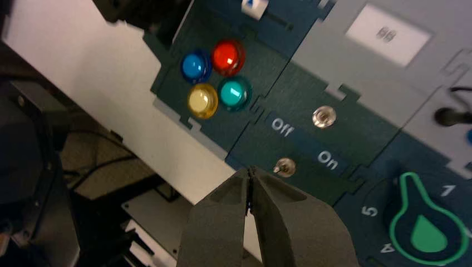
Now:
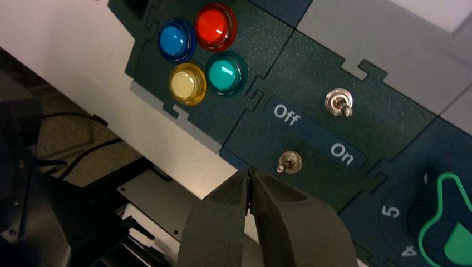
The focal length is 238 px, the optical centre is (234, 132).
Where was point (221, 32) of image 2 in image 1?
[232, 61]
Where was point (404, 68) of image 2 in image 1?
[373, 91]
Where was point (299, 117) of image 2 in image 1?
[293, 128]
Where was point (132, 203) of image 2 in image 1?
[134, 219]
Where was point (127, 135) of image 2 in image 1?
[140, 149]
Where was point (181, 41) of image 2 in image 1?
[199, 66]
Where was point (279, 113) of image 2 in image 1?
[276, 125]
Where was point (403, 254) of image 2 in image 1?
[382, 251]
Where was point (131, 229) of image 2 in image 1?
[133, 242]
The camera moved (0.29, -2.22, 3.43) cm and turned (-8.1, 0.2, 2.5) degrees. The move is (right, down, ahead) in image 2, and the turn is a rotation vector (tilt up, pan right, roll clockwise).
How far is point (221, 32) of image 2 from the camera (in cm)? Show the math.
In image 1: (232, 61)
Lens distortion: small
Without the rotation = (232, 61) rotated by (8.1, -0.2, -2.5) degrees = (227, 23)
Disparity in y = 23 − 32 = -9 px, too small to triangulate
Estimated depth ≈ 15.9 cm
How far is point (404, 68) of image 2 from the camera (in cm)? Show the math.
In image 1: (373, 91)
Lens distortion: small
Without the rotation = (373, 91) rotated by (8.1, -0.2, -2.5) degrees = (374, 49)
Disparity in x = 374 − 404 = -30 px
Pixels from centre = 374 − 234 = 140 px
Depth = (focal length × move right − pixels from centre × move ahead) ÷ disparity = (238 × 0.29 − 140 × 3.43) ÷ (-30) = (69.02 − 480.2) ÷ (-30) = -411.18 ÷ (-30) = 13.7 cm
